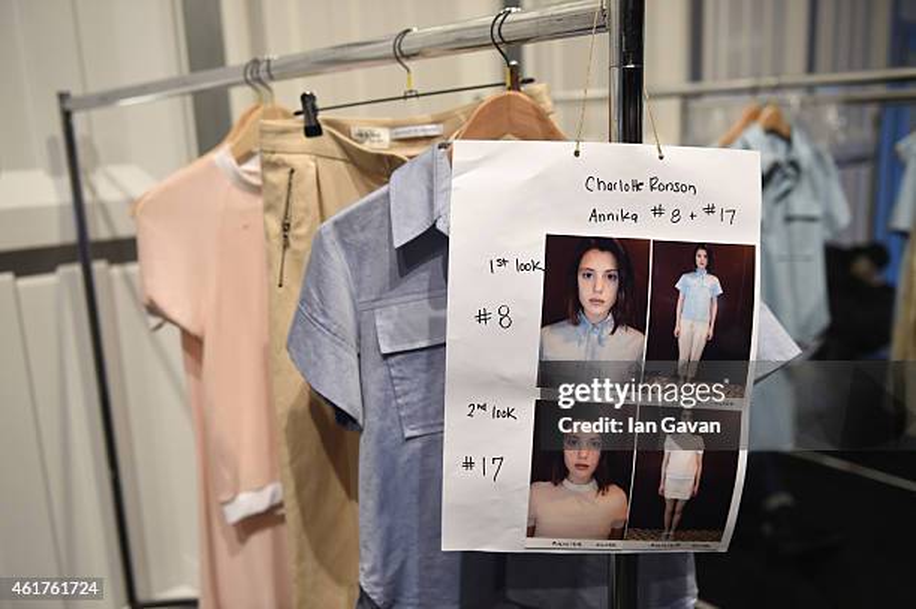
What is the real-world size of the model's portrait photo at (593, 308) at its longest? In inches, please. Approximately 3.8 inches.
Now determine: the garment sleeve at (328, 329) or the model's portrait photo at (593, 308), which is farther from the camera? The garment sleeve.
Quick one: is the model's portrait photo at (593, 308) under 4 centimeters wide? No.
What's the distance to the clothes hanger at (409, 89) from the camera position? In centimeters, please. Approximately 101.4 centimeters.
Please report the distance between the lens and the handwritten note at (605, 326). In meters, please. Approximately 0.726 meters.
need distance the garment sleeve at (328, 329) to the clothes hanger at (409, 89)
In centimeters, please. Approximately 26.5 centimeters.
